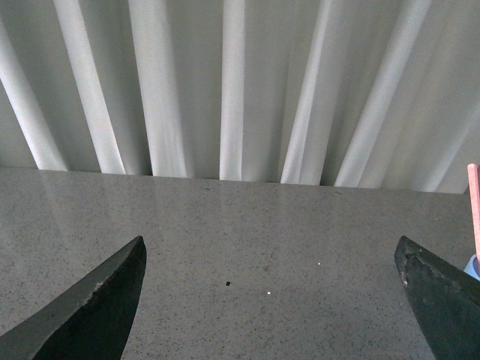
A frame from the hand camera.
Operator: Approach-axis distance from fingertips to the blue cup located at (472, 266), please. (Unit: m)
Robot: 0.169m
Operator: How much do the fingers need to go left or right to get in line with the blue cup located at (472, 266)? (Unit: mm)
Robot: right 258mm
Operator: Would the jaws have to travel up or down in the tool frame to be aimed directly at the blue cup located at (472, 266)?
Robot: down
